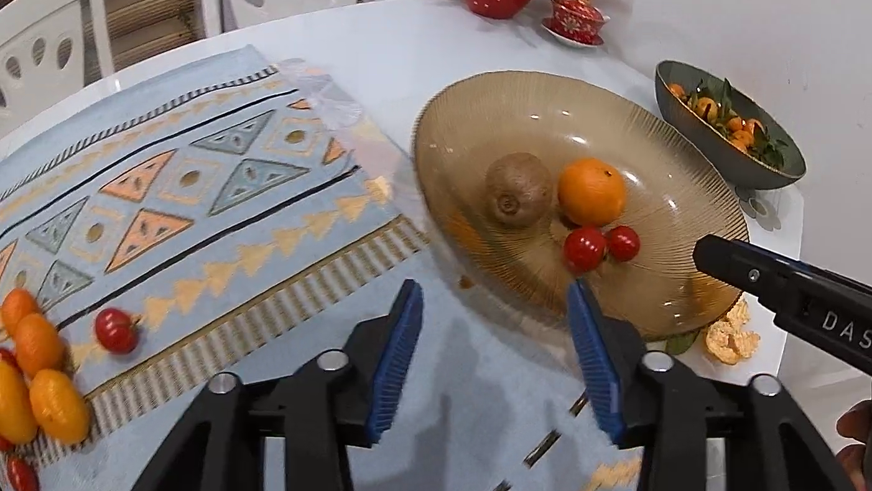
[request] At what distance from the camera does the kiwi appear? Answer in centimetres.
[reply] 27.6
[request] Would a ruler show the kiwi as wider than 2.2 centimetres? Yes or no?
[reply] Yes
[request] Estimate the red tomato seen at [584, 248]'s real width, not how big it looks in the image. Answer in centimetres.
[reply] 3.2
